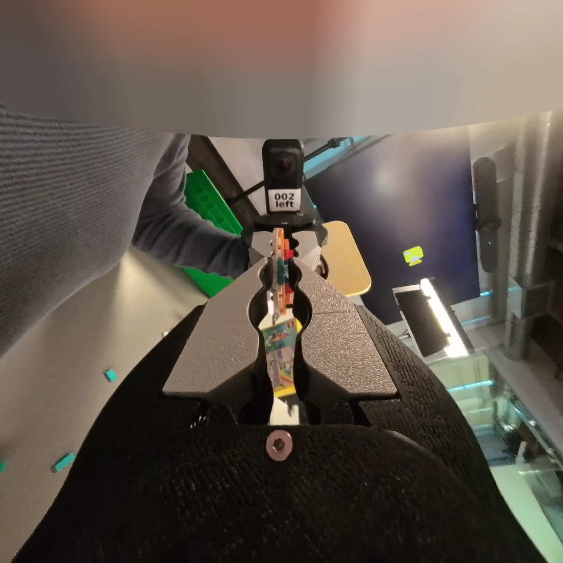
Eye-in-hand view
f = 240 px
I'm checking: the build @ (281, 268) further than 9 centimetres from the camera?
(A) Yes
(B) No
(A)

I'm checking: the colourful printed booklet @ (280, 359) further than 110 centimetres from the camera?
(A) No
(B) Yes
(A)

I'm checking: point (235, 333) further than 10 centimetres from the camera?
(A) No
(B) Yes
(A)

I'm checking: point (87, 395) further than 20 centimetres from the camera?
(A) Yes
(B) No
(A)

I'm checking: point (256, 249) further than 11 centimetres from the camera?
(A) Yes
(B) No
(A)

